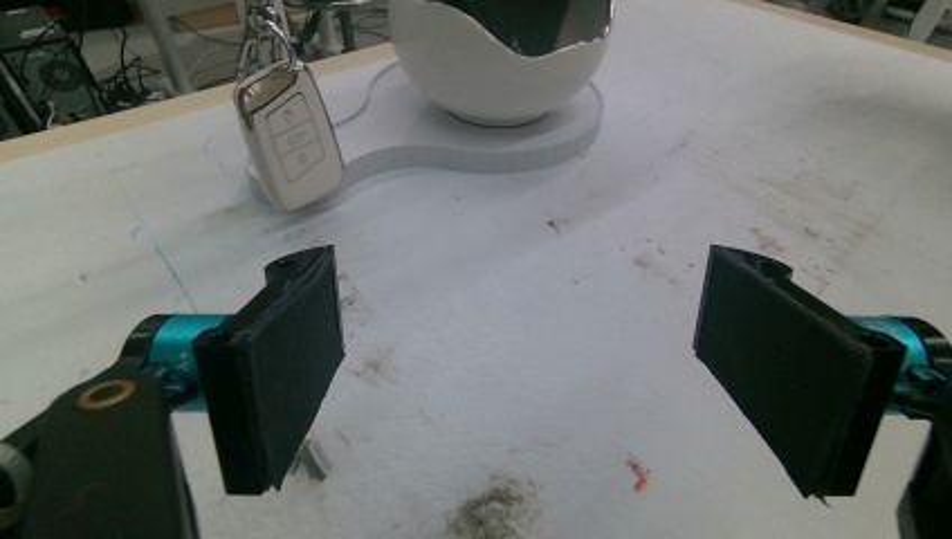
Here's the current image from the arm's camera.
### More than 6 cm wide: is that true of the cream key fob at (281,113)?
No.

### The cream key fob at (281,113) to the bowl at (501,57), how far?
Roughly 11.4 cm.

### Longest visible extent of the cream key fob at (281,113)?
Roughly 6.5 cm.

